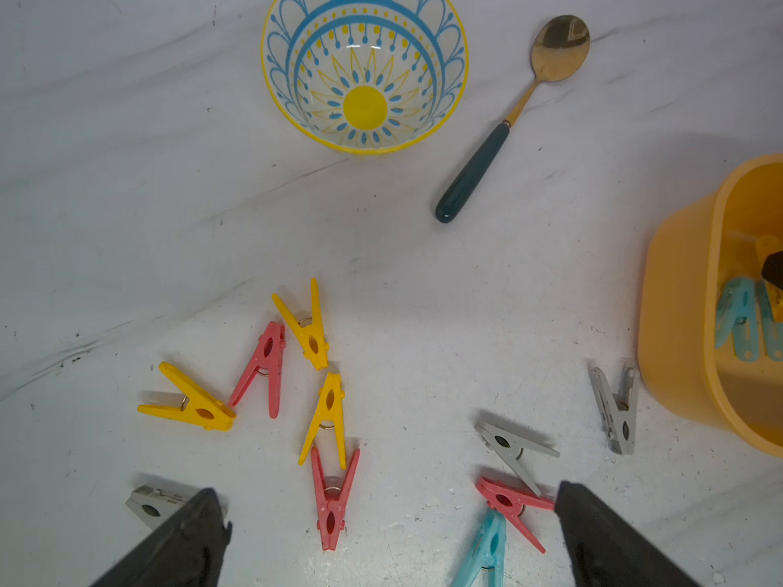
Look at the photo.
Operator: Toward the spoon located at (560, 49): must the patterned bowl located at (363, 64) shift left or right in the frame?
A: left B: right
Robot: B
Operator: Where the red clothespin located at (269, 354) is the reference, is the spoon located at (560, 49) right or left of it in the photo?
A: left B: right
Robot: B
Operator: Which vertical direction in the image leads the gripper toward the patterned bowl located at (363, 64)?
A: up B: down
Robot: A
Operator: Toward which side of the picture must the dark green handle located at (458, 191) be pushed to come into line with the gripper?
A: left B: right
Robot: A
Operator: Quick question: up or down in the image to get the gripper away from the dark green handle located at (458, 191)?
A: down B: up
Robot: A
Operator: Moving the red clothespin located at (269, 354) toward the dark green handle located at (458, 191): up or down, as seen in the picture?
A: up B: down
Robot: A
